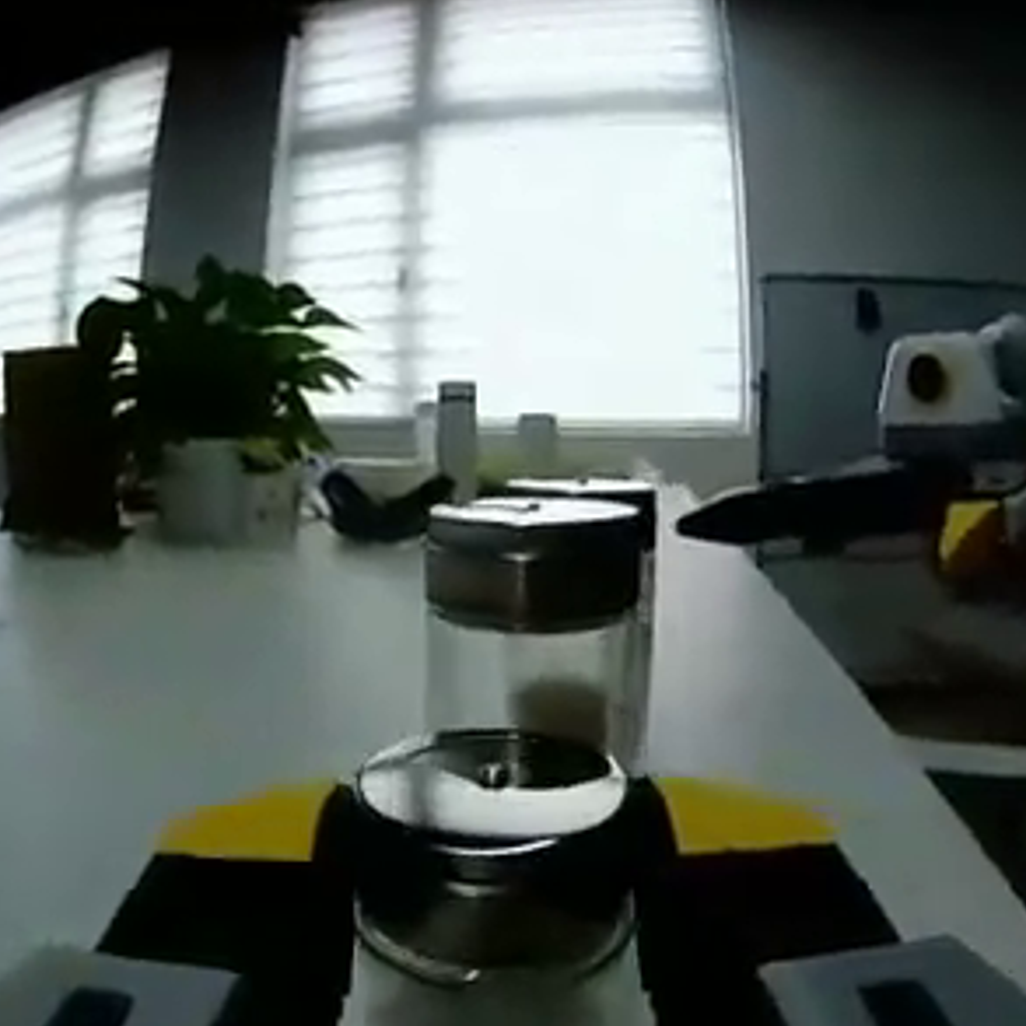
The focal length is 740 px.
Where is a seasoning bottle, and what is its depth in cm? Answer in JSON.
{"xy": [527, 863], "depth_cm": 9.0}
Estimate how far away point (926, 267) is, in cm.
207.0
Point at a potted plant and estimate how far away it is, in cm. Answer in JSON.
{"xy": [222, 362], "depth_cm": 85.3}
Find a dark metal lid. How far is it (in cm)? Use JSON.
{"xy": [520, 565], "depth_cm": 16.3}
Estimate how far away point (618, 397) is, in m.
2.453
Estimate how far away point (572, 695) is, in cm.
16.5
